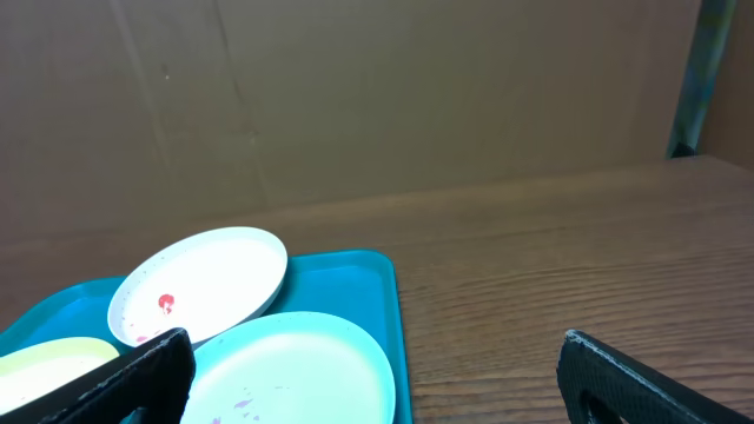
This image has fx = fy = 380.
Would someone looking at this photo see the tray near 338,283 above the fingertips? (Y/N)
Y
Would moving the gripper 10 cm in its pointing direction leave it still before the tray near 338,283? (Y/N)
Y
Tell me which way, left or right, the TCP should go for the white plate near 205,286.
left
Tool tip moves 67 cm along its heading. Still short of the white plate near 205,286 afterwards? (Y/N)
N
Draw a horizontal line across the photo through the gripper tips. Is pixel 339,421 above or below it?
below
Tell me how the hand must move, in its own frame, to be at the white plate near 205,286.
left 19.4 cm, down 18.8 cm, forward 28.6 cm
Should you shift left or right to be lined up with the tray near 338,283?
left
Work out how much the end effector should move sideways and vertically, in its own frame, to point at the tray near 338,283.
left 4.1 cm, down 17.8 cm
